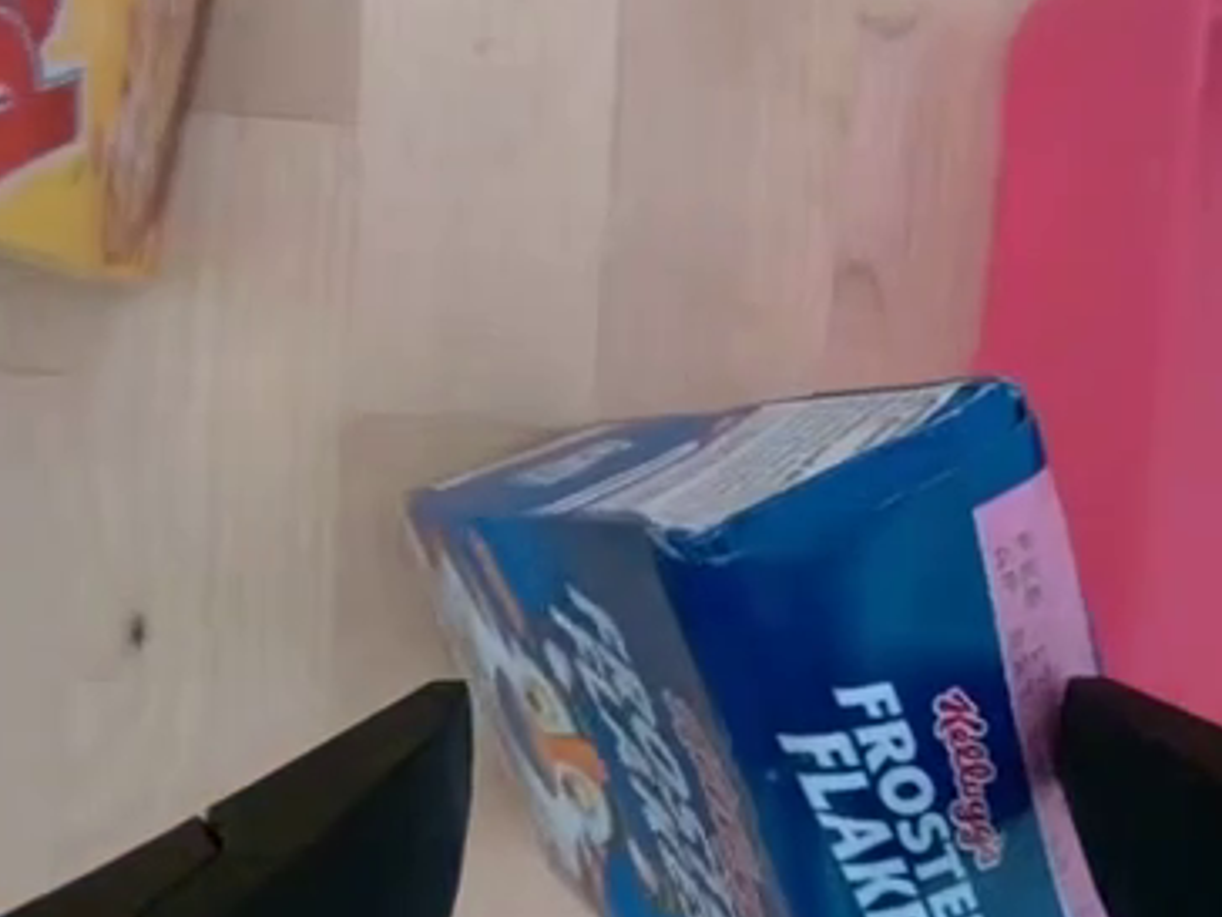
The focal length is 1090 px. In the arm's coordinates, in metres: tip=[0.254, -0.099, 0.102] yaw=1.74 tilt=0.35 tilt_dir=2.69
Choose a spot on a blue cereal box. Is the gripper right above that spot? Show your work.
Blue cereal box: pixel (790, 733)
Where the gripper would land: (760, 724)
Gap right in the image ~ -0.002 m
Gap up in the image ~ 0.002 m
Image right, in the arm's axes = (cos(yaw), sin(yaw)) = (cos(1.74), sin(1.74)) = (-0.168, 0.986)
Image up, in the arm's axes = (-sin(yaw), cos(yaw)) = (-0.986, -0.168)
Move = gap right * image right + gap up * image up = -0.002 * (-0.168, 0.986) + 0.002 * (-0.986, -0.168) = (-0.002, -0.002) m
Target = tip + move = (0.254, -0.099) + (-0.002, -0.002) = (0.252, -0.101) m
Length of the move = sqrt((-0.002)**2 + (-0.002)**2) = 0.003 m
Lined up (within 0.02 m)? 0.003 < 0.02, so yes
